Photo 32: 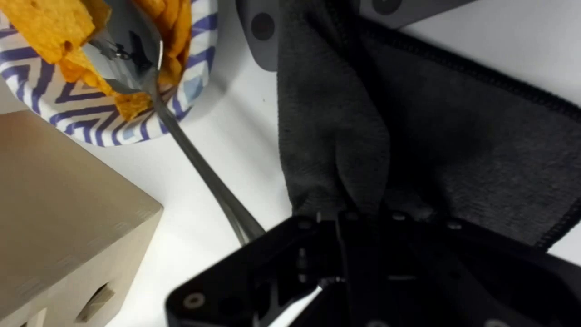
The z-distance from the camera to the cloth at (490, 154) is 6 in.
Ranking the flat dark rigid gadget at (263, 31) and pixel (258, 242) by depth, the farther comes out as the flat dark rigid gadget at (263, 31).
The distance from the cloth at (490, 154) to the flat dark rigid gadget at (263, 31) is 5 in.
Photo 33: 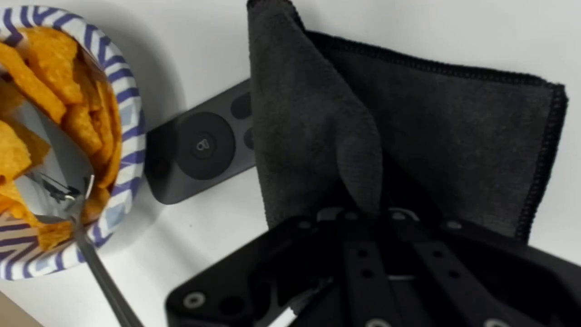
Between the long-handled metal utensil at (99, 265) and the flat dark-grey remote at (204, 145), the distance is 3 in.
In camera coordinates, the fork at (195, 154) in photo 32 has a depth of 6 in.
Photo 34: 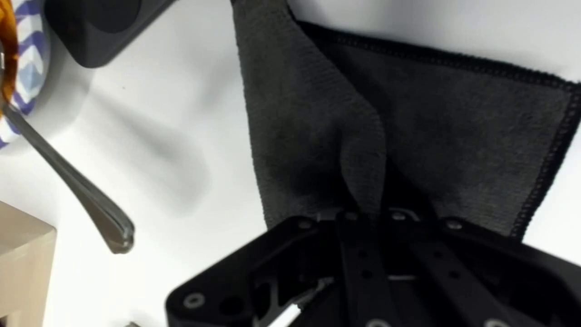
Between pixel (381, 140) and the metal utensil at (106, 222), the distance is 5 in.
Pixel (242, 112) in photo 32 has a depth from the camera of 8 in.
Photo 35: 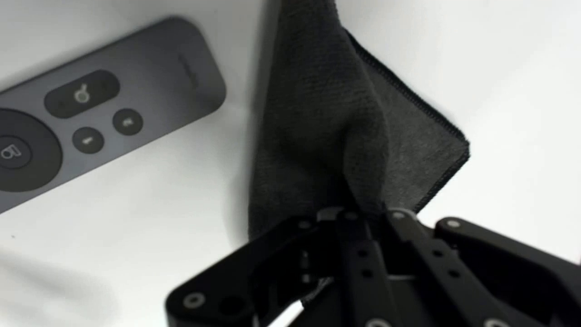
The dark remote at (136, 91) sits 6 in from the camera.
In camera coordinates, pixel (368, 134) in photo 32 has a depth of 6 in.
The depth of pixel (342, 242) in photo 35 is 4 in.
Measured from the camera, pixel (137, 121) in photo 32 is 7 in away.
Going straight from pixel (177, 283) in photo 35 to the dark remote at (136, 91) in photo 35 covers 5 in.
